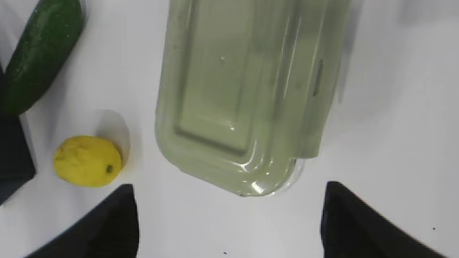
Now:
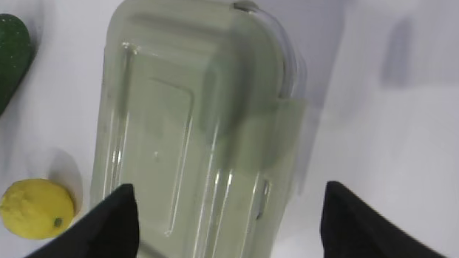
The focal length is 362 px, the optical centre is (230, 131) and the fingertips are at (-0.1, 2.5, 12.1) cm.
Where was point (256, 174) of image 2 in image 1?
[314, 48]
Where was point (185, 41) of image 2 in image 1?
out of view
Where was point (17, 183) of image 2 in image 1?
[69, 139]
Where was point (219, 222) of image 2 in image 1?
[282, 97]
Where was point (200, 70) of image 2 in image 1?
out of view
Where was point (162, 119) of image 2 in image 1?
[226, 27]
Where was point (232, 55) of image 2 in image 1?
out of view
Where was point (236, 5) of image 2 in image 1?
out of view
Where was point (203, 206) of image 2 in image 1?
[267, 88]
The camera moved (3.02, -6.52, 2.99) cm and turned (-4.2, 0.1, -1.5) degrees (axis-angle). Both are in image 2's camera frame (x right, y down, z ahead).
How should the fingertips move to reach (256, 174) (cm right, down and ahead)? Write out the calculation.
Same point in image 1: (314, 48)
Lens distortion: small
Corrected for the turn = (314, 48) rotated by (4.2, -0.1, 1.5) degrees = (318, 22)
Disparity in y = 22 - 174 = -152 px
Pixels from centre = 22 - 131 = -109 px
Depth = (focal length * move down - pixels from centre * move ahead) / disparity = (362 * (-6.52) - (-109) * 2.99) / (-152) = (-2360.24 - (-325.91)) / (-152) = -2034.33 / (-152) = 13.4 cm
Right of the camera = (x - centre x) * depth / focal length = (256 - 230) * 13.4 / 362 = 1.0 cm
Down from the camera = (y - centre y) * depth / focal length = (174 - 131) * 13.4 / 362 = 1.6 cm
Offset = (right, down, depth) - fingertips = (1.0, 1.6, 13.4) - (-0.1, 2.5, 12.1) = (1.1, -0.9, 1.3) cm
Between the fingers? no
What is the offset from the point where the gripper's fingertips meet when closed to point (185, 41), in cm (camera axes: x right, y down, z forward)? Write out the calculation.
Same point in image 1: out of view, so can't triangulate
Depth ≈ 14.7 cm
Right of the camera = (x - centre x) * depth / focal length = (185 - 230) * 14.7 / 362 = -1.8 cm
Down from the camera = (y - centre y) * depth / focal length = (41 - 131) * 14.7 / 362 = -3.7 cm
Offset = (right, down, depth) - fingertips = (-1.8, -3.7, 14.7) - (-0.1, 2.5, 12.1) = (-1.7, -6.2, 2.6) cm
Between the fingers? no
